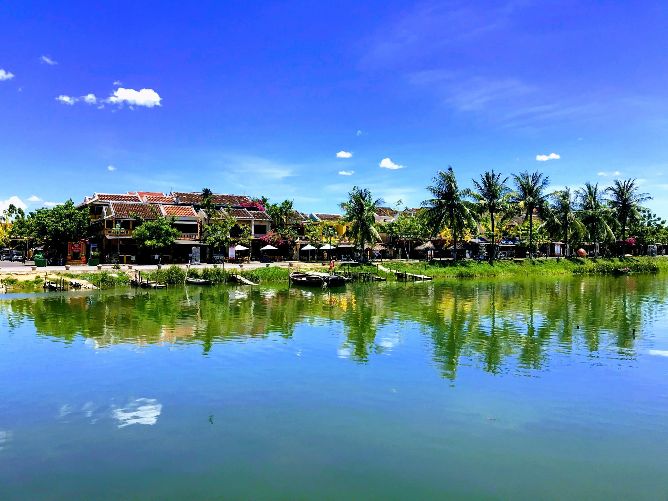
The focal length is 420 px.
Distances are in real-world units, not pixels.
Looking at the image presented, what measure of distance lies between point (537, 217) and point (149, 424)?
8010cm

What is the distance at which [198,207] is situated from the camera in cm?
6178

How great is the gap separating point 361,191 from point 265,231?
1676 centimetres

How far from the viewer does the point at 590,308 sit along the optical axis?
27.0 meters

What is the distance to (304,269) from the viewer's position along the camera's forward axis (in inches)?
1948

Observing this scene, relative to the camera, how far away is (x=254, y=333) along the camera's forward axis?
20.2m

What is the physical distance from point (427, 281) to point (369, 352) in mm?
31451

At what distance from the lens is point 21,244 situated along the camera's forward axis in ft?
241

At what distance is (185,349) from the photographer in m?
17.1

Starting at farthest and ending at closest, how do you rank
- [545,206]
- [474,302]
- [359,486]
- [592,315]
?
[545,206], [474,302], [592,315], [359,486]

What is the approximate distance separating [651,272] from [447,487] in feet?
230

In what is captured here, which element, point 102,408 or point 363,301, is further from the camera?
point 363,301

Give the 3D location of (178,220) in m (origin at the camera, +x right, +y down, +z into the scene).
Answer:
(-19.39, -3.73, 53.12)

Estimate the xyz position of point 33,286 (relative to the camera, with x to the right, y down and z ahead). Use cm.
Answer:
(-2632, 316, 3725)

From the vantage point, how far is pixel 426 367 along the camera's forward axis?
1441 cm

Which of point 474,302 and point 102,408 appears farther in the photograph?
point 474,302

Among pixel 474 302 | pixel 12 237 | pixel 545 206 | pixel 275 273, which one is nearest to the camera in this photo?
pixel 474 302

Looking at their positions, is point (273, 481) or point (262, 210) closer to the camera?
point (273, 481)

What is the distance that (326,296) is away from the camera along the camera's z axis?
35125mm

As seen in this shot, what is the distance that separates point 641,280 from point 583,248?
3411 cm

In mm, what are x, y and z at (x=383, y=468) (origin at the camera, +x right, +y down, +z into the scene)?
(947, 4175, 8148)

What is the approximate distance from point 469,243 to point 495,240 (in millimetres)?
4077

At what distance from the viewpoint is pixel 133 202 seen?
56688 mm
